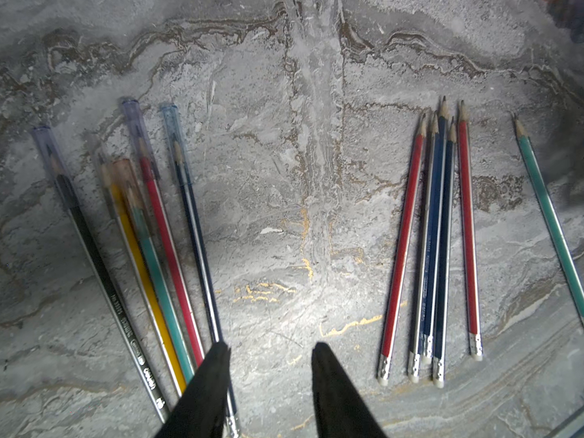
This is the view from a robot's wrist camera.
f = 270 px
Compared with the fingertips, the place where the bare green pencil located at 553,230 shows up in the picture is higher.
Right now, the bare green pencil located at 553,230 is 10.3 inches from the gripper tips.
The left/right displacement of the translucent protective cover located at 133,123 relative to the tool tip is 3.3 inches left.
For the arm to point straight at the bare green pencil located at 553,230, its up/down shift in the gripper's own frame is 1.0 inches down.
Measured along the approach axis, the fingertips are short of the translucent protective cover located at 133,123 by 4.2 inches.
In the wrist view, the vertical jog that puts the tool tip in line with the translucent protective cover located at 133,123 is 2.2 inches up.
